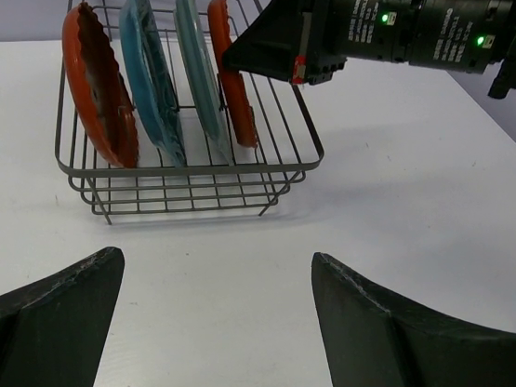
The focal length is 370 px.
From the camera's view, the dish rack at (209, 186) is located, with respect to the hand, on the left.
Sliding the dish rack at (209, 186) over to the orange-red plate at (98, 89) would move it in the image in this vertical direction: up.
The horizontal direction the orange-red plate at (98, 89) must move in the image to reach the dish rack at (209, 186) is right.
